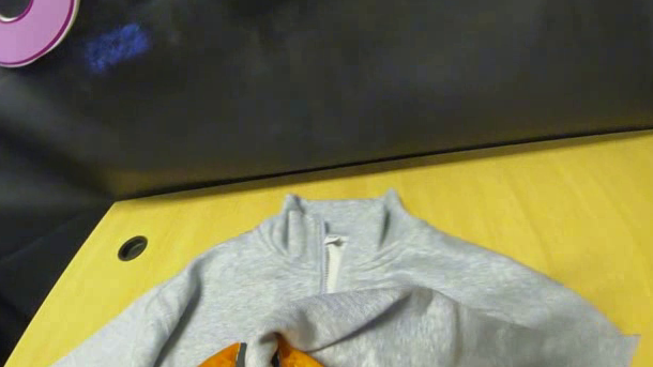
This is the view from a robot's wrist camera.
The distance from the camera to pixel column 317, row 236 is 0.388 m.
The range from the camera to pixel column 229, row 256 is 0.381 m.
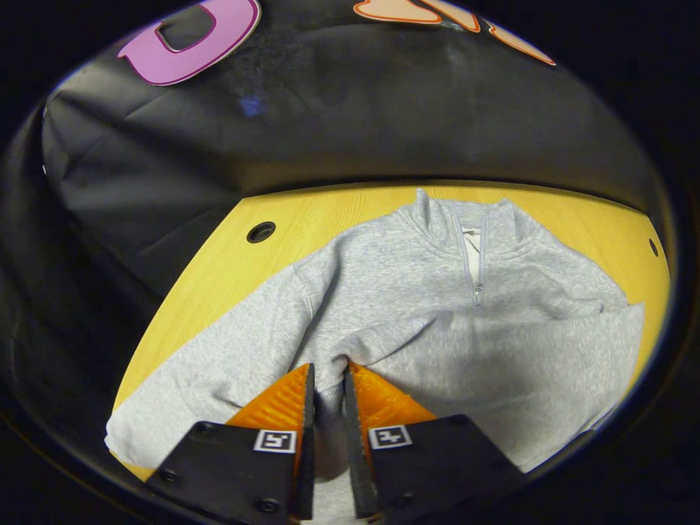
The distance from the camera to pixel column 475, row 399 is 0.133 m.
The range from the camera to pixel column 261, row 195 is 0.457 m.
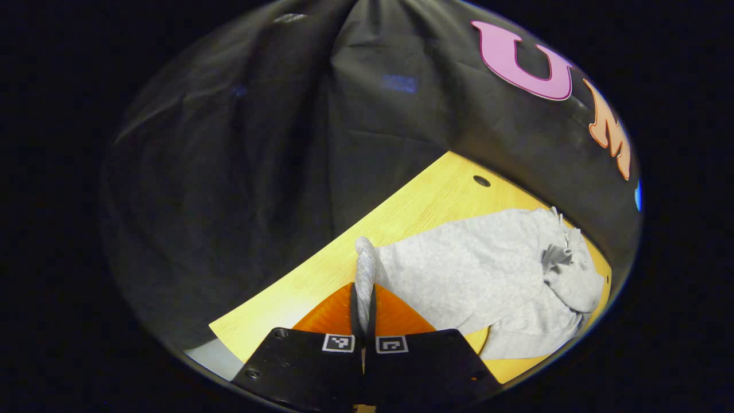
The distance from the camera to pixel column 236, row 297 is 0.448 m.
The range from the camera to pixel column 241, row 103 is 0.223 m.
